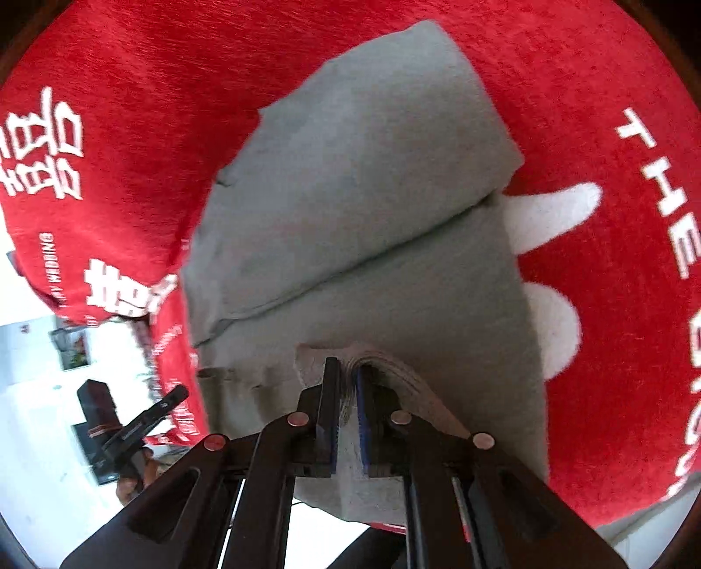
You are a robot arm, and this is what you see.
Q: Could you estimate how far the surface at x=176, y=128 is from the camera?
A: roughly 22.8 centimetres
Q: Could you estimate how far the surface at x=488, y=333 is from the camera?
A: roughly 11.2 centimetres
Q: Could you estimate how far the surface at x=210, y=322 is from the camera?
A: roughly 30.5 centimetres
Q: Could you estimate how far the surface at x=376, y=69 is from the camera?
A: roughly 13.0 centimetres
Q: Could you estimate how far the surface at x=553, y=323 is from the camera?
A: roughly 10.1 centimetres
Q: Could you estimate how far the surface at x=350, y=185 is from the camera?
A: roughly 15.5 centimetres
